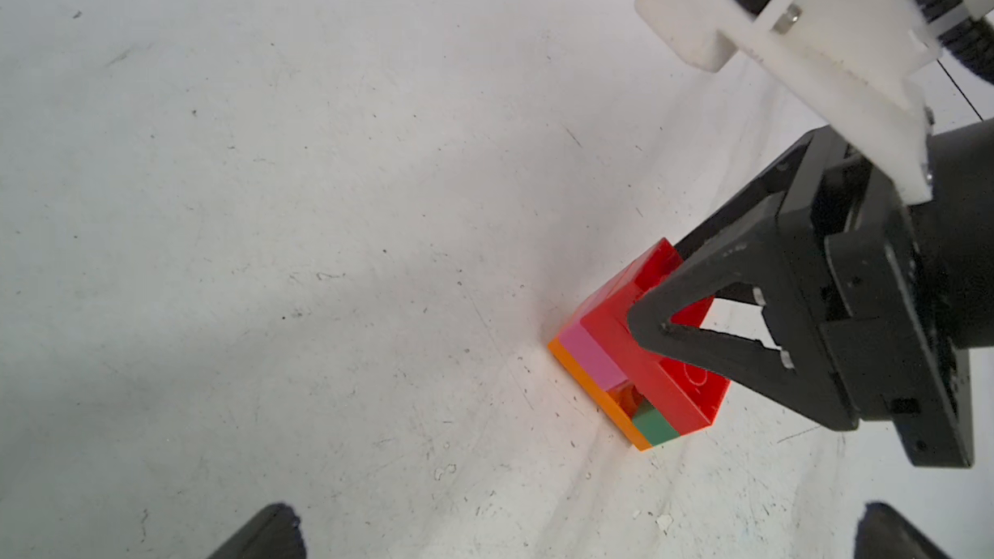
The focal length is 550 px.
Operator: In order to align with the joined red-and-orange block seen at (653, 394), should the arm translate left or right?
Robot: right
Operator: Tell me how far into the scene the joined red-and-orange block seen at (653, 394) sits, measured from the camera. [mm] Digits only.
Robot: 230
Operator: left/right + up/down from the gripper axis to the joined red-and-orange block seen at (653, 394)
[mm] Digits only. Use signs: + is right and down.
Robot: (33, 77)
